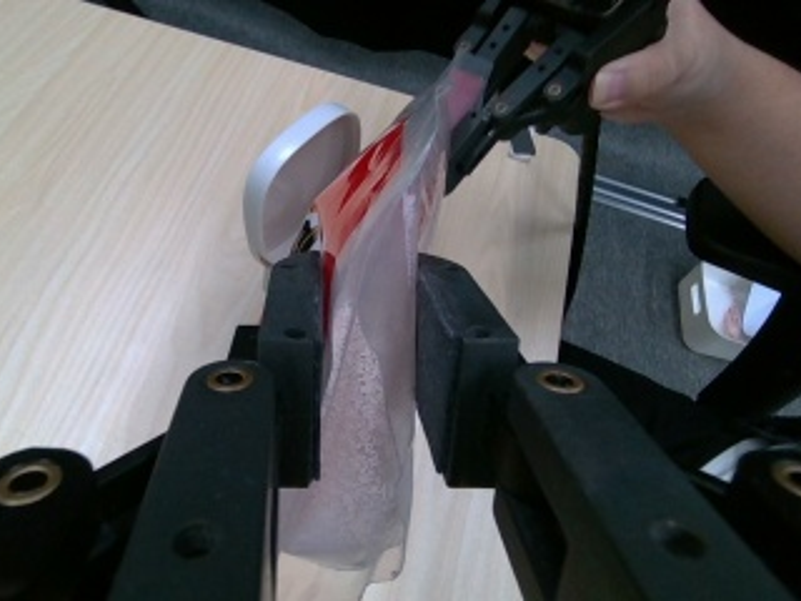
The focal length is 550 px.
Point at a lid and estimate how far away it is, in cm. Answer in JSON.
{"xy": [314, 148], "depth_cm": 25.1}
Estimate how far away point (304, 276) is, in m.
0.106
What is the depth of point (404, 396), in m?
0.103
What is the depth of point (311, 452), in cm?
8.9
